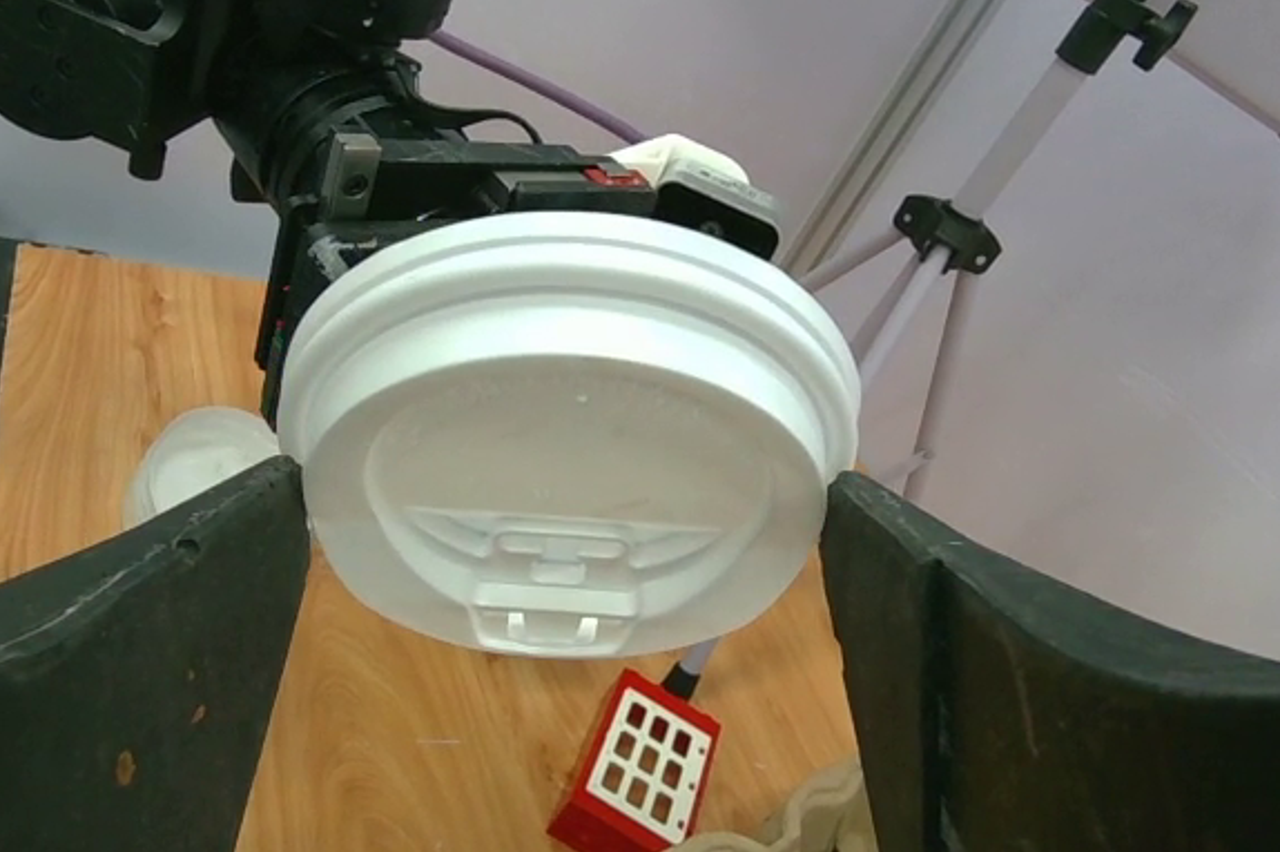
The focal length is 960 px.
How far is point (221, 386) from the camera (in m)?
0.62
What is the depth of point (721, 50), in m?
0.81
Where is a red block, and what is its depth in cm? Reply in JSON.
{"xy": [641, 781], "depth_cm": 48.6}
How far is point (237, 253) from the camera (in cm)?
77.7
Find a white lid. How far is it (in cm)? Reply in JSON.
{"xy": [567, 413], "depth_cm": 12.5}
